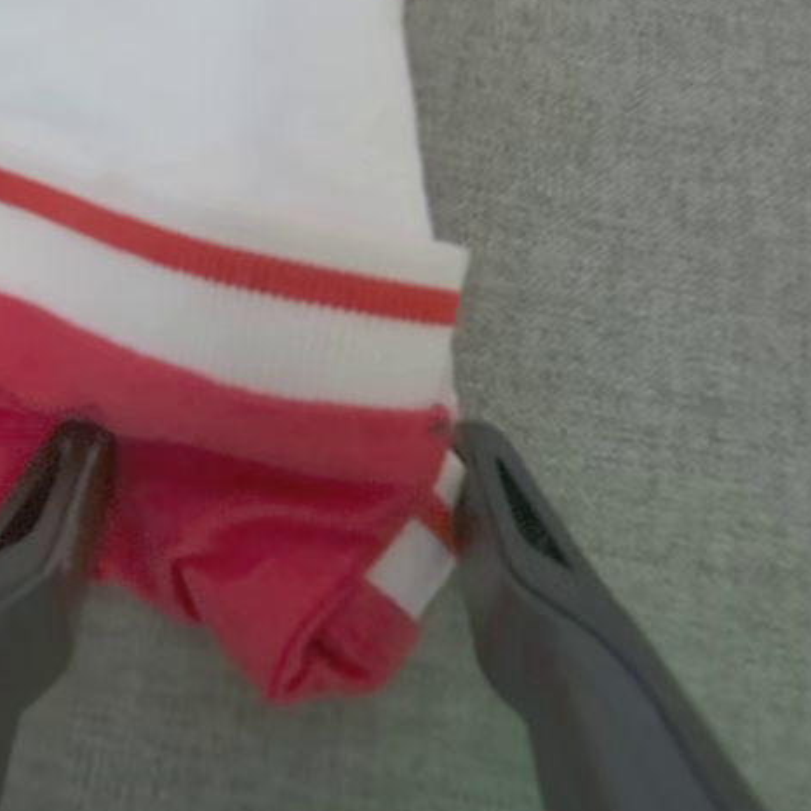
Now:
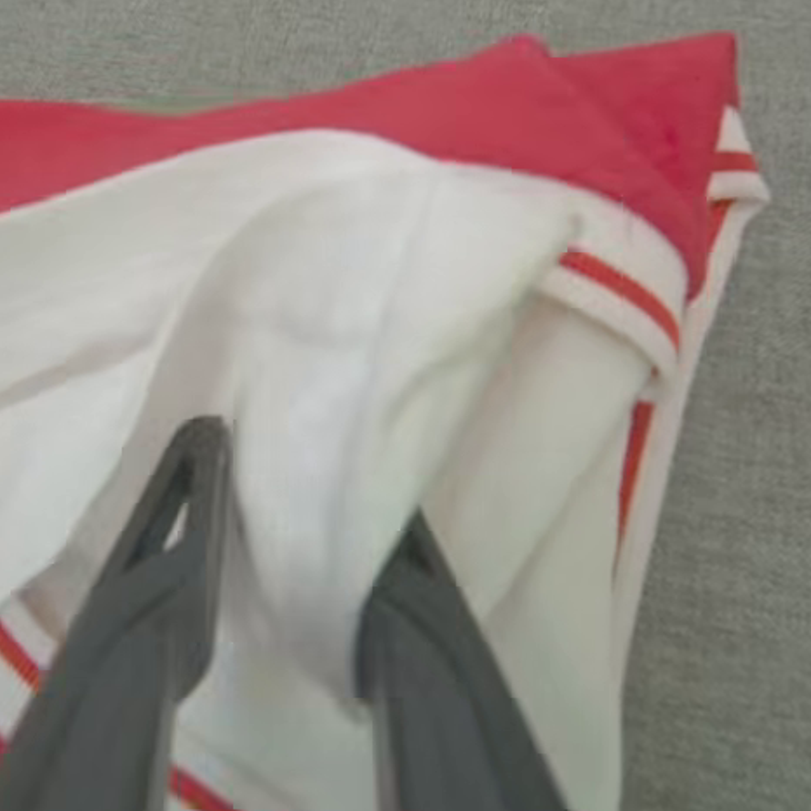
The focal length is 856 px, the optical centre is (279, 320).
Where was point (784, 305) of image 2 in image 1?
[526, 332]
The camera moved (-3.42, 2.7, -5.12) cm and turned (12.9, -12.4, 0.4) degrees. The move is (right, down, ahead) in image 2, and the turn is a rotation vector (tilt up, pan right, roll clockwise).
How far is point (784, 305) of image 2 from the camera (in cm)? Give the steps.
Match in image 1: (526, 332)
Lens distortion: small
Without the rotation = (526, 332) rotated by (-12.9, 12.4, -0.4) degrees = (757, 538)
Shift in y = 538 − 305 = 233 px
Pixels from centre = 538 − 320 = 218 px
Depth = (focal length × move down − pixels from centre × move ahead) / shift = (856 × 2.7 − 218 × (-5.12)) / 233 = (2311.2 − (-1116.16)) / 233 = 3427.36 / 233 = 14.7 cm
